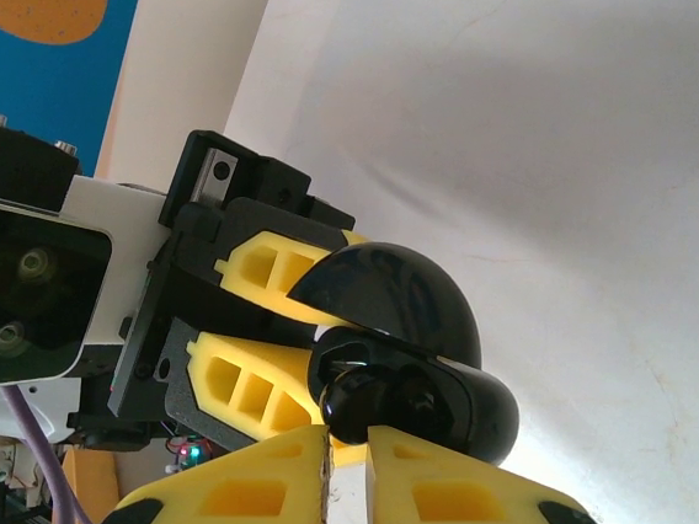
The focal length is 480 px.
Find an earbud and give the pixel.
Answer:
(353,391)

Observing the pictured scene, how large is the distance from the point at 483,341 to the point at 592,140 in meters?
0.11

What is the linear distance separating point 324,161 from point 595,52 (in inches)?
9.20

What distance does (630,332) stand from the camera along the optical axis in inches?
8.08

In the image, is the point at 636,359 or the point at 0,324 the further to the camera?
the point at 636,359

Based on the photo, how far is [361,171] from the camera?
0.38 metres

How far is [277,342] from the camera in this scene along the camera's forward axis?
0.16 meters

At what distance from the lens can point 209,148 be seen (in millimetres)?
156

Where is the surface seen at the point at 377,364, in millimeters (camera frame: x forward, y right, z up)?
(95, 5, -20)

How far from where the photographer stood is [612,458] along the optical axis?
202 millimetres

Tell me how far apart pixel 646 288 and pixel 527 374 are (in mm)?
68

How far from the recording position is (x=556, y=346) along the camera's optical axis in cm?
23.0

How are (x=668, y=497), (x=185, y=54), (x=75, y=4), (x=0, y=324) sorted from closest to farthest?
(x=0, y=324), (x=668, y=497), (x=75, y=4), (x=185, y=54)

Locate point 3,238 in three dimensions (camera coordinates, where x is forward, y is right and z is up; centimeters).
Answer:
(10.1, -7.4, 0.5)

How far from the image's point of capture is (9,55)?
545 millimetres

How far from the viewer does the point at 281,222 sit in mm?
128

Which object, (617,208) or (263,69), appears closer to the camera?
(617,208)

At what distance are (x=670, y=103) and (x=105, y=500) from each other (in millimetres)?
831
